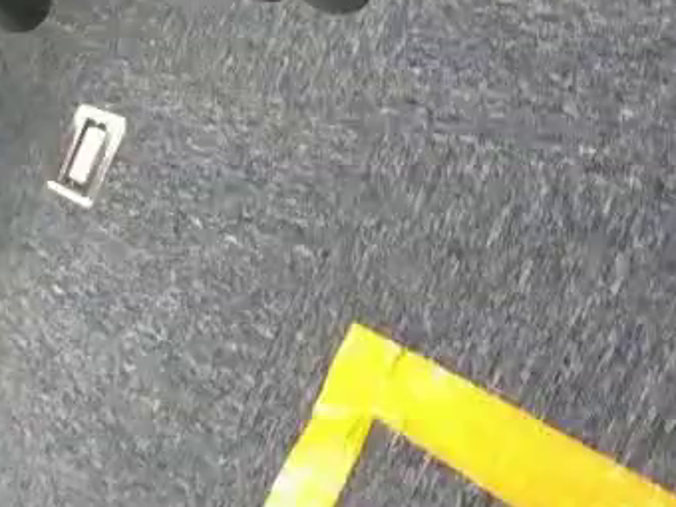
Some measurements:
closest between the surface at x=364, y=458 and the surface at x=166, y=58: the surface at x=364, y=458
the surface at x=466, y=68 z distance from camera: 732 millimetres
the surface at x=474, y=337 observed depth: 680 millimetres
